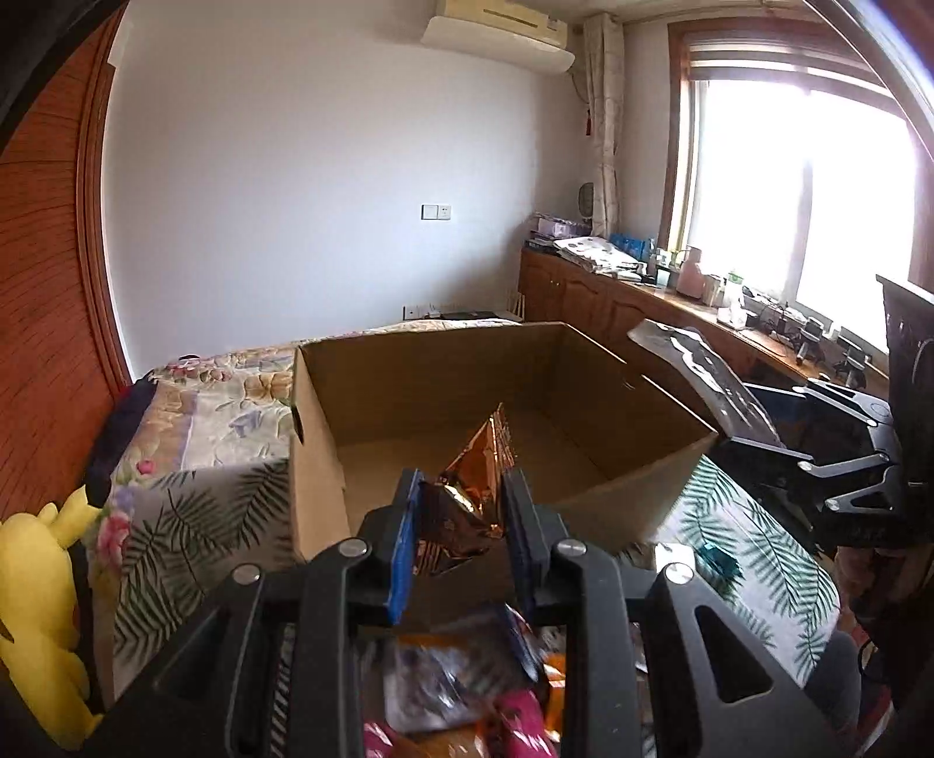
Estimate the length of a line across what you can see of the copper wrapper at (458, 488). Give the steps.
Physical size ≈ 2.5 cm
Edges: (424, 483), (499, 495)
Apparent size = √((499 − 424)² + (495 − 483)²) = 76 px
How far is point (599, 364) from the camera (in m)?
0.368
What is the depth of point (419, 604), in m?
0.179
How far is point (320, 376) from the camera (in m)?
0.332
